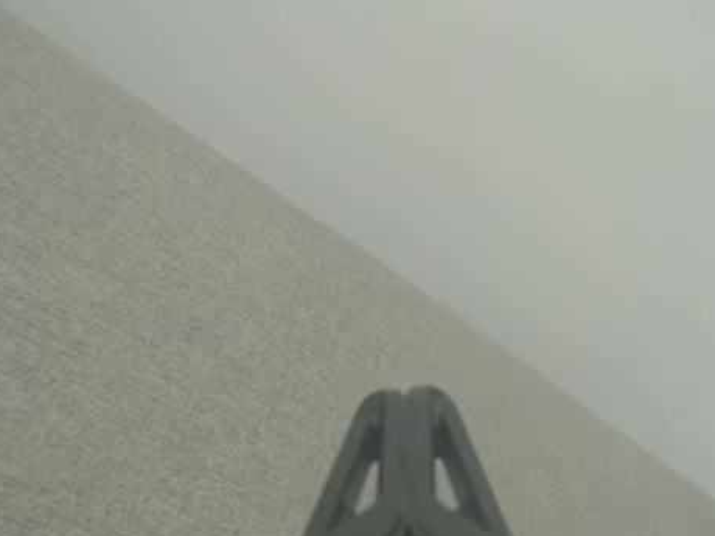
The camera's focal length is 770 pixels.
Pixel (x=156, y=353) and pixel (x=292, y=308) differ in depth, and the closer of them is pixel (x=156, y=353).
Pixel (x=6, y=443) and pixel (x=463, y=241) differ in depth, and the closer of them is pixel (x=6, y=443).
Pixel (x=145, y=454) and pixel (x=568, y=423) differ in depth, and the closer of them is pixel (x=145, y=454).
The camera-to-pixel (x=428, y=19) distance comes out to 58 cm.
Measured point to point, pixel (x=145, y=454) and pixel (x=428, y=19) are 43 cm apart.
